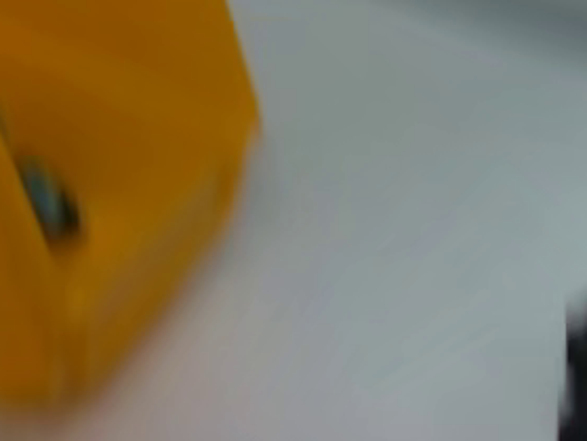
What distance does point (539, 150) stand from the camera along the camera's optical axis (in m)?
0.698

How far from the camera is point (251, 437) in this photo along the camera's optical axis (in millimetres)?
457

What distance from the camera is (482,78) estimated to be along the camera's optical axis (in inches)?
30.17

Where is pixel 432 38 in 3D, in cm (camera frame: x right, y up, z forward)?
(8.6, 11.3, 78.8)

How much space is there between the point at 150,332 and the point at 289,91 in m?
0.229

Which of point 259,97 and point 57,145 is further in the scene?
point 259,97

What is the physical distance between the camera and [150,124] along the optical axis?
47.9cm

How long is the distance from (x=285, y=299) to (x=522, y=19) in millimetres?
312

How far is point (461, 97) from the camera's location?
2.396 feet

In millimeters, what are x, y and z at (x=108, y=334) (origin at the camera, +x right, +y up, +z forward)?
(-62, -38, 440)

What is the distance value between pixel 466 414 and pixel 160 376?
0.118m

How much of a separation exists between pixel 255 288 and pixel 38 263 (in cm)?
17.6

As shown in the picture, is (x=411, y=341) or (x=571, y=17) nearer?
(x=411, y=341)

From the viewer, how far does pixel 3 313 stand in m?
0.378

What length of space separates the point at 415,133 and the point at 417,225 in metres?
0.091

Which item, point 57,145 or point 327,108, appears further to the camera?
point 327,108

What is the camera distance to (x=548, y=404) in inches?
20.24

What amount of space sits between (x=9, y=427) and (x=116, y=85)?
0.129 m

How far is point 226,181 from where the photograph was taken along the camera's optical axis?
49.3 cm

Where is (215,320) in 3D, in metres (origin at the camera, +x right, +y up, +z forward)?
(-0.030, -0.039, 0.507)

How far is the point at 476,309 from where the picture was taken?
55.7 centimetres
